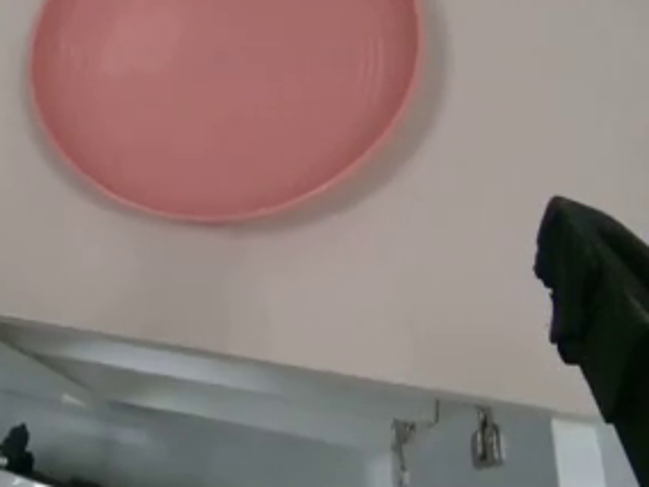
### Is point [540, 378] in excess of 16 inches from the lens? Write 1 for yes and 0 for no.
0

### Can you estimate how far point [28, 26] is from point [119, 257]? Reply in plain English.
It comes to 5.1 inches.

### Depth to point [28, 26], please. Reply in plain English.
Its depth is about 13.3 inches.

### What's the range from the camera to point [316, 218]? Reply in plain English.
About 12.1 inches from the camera.

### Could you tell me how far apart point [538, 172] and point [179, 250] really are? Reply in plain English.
Roughly 5.8 inches.

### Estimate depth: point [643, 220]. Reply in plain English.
12.1 inches, roughly.

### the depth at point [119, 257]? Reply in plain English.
Around 11.8 inches.

